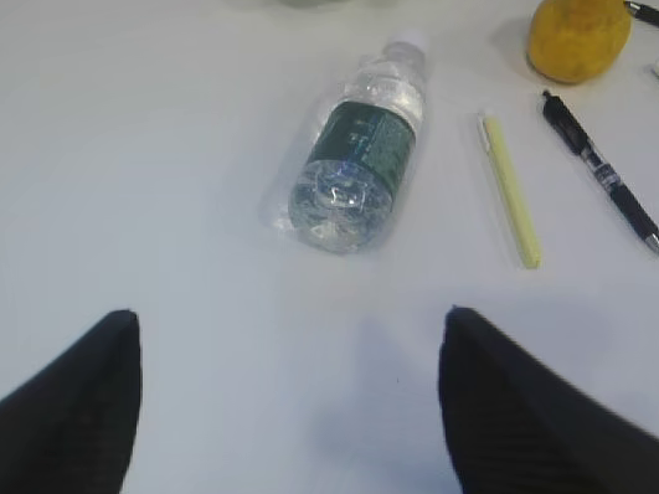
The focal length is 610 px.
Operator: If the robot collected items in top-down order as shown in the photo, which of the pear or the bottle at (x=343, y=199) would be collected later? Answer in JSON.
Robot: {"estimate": "the bottle"}
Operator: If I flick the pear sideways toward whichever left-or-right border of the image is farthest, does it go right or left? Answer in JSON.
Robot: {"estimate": "left"}
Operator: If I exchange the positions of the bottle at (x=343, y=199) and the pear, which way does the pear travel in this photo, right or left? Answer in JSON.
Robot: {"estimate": "left"}
